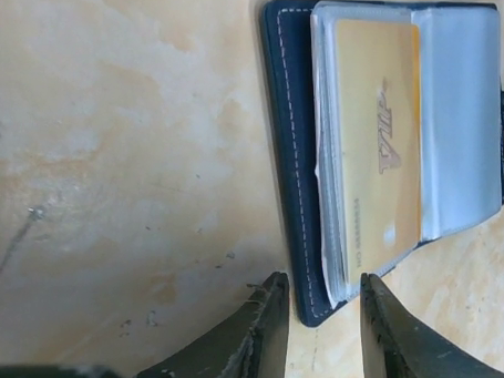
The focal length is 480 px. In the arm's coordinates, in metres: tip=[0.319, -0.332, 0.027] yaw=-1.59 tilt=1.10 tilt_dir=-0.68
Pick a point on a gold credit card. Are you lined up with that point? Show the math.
Gold credit card: pixel (374, 44)
Where the gripper would land if it went straight down: (301, 281)
Gap right in the image ≈ 0.025 m
Gap up in the image ≈ 0.077 m
Image right, in the arm's axes = (cos(yaw), sin(yaw)) = (cos(-1.59), sin(-1.59)) = (-0.019, -1.000)
Image up, in the arm's axes = (-sin(yaw), cos(yaw)) = (1.000, -0.019)
Move = gap right × image right + gap up × image up = 0.025 × (-0.019, -1.000) + 0.077 × (1.000, -0.019) = (0.077, -0.026) m
Target = tip + move = (0.319, -0.332) + (0.077, -0.026) = (0.396, -0.358) m
Distance to move = √(0.077² + (-0.026)²) = 0.081 m
Lined up (within 0.02 m)? 0.081 ≥ 0.02, so no
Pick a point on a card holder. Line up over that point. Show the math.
Card holder: pixel (286, 12)
Where the gripper would land if it went straight down: (301, 281)
Gap right in the image ≈ -0.011 m
Gap up in the image ≈ 0.081 m
Image right, in the arm's axes = (cos(yaw), sin(yaw)) = (cos(-1.59), sin(-1.59)) = (-0.019, -1.000)
Image up, in the arm's axes = (-sin(yaw), cos(yaw)) = (1.000, -0.019)
Move = gap right × image right + gap up × image up = -0.011 × (-0.019, -1.000) + 0.081 × (1.000, -0.019) = (0.081, 0.009) m
Target = tip + move = (0.319, -0.332) + (0.081, 0.009) = (0.400, -0.323) m
Distance to move = √(0.081² + 0.009²) = 0.081 m
Lined up before moving (within 0.02 m)? 0.081 ≥ 0.02, so no
